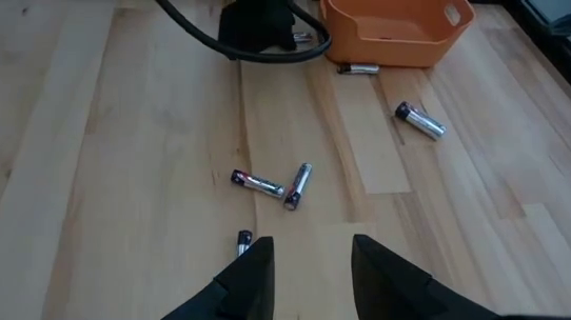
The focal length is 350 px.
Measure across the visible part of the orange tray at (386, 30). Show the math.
True size ≈ 13.5 cm
Opposite edges: (331, 33), (460, 33)
Size in pixels = 460 - 331 = 129 px
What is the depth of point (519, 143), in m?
0.340
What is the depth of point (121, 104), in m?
0.310
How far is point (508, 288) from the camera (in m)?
0.254
